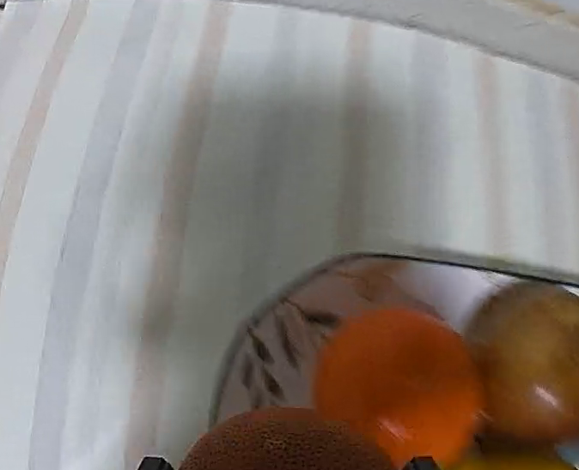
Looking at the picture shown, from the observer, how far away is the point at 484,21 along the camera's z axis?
0.929 feet

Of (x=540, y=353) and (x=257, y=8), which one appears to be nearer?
(x=540, y=353)

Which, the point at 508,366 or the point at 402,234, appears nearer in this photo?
the point at 508,366

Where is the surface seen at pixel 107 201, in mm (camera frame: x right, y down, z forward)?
(-87, -18, 243)

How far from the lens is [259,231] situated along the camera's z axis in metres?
0.247

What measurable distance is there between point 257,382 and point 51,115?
0.176 meters

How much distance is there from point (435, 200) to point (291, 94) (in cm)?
9.3

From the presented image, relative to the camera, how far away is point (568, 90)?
0.306 meters

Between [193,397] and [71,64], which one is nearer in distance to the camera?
[193,397]

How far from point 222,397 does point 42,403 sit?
8.8 centimetres

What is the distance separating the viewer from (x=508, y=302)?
0.225 m

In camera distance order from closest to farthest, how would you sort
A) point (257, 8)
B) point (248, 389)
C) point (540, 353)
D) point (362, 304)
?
point (540, 353), point (248, 389), point (362, 304), point (257, 8)

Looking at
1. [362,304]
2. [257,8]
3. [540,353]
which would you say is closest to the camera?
[540,353]

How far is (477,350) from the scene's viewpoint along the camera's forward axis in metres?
0.200

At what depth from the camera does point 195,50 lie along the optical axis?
278 millimetres

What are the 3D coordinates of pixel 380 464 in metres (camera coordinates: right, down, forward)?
(0.020, 0.049, 0.105)

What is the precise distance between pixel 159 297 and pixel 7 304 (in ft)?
0.245

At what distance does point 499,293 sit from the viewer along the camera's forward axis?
8.90 inches

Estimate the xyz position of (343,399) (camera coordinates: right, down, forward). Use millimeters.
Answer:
(19, 57, 176)

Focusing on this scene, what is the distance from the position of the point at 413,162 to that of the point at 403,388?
13.5cm

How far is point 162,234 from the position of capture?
0.790 feet

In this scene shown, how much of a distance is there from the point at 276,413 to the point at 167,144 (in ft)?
0.579

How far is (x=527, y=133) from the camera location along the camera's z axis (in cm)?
28.8
